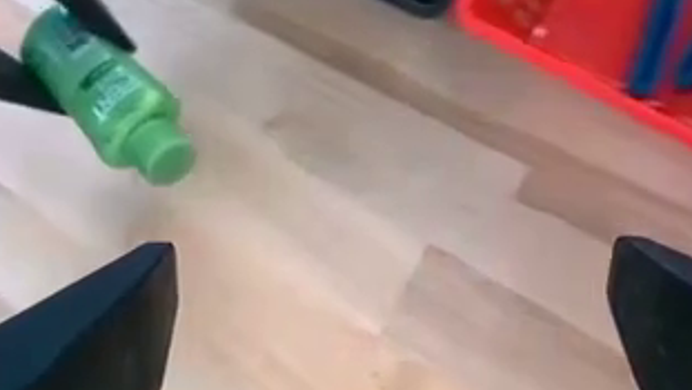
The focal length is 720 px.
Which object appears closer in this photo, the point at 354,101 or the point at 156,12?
the point at 354,101

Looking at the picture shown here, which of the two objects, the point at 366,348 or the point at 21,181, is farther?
the point at 21,181

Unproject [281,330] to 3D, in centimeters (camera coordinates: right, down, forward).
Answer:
(-2.7, 5.7, 30.9)

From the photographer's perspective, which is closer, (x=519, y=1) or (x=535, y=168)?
(x=519, y=1)

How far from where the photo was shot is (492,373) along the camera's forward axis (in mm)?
275

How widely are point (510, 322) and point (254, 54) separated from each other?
0.159m

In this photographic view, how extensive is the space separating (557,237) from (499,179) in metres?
0.030

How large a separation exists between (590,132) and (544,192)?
0.028m

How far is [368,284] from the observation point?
0.296m

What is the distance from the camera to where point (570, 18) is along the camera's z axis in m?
0.271

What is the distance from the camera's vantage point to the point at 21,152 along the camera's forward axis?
1.222 ft

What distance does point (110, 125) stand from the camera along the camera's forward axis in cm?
28.2

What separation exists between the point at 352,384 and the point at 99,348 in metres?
0.227

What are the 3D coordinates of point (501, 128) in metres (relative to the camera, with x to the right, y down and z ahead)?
(0.060, -0.026, 0.281)

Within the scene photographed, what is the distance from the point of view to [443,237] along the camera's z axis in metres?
0.286

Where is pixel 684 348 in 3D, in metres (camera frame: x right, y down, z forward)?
(0.042, 0.019, 0.092)

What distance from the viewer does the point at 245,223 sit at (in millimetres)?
319

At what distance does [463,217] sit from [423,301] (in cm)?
3.7

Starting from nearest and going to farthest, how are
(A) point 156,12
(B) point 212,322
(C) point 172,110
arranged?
(C) point 172,110
(B) point 212,322
(A) point 156,12

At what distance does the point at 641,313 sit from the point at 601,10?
0.633 feet

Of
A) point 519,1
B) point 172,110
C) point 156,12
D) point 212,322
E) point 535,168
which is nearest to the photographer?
point 519,1

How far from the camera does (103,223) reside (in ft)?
1.143

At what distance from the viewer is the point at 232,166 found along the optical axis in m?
0.325
